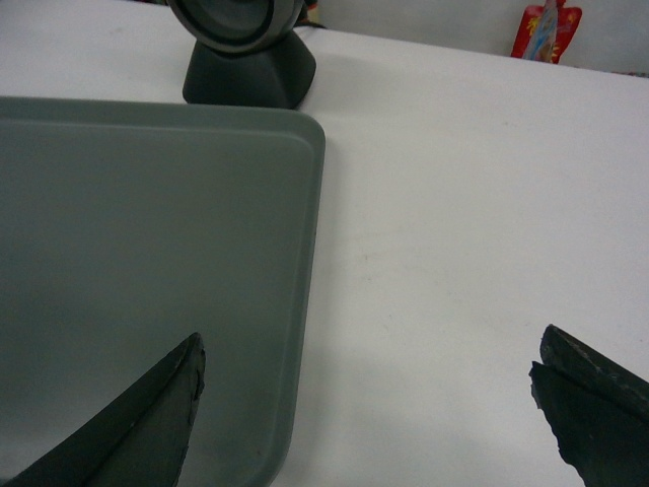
- State the distance between the gripper fingertips and the tray. Measure in m. No need to be exact.
- About 0.19 meters
